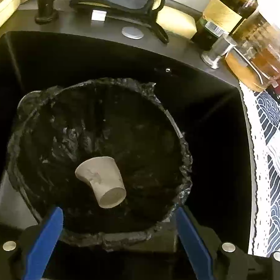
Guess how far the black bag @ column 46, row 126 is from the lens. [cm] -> It's about 28.4 centimetres away.
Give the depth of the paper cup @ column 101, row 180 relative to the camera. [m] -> Maybe 0.314 metres.
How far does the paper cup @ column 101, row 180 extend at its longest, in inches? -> My estimate is 3.8 inches.
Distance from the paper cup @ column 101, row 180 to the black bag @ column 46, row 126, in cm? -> Straight line: 12.7 centimetres.
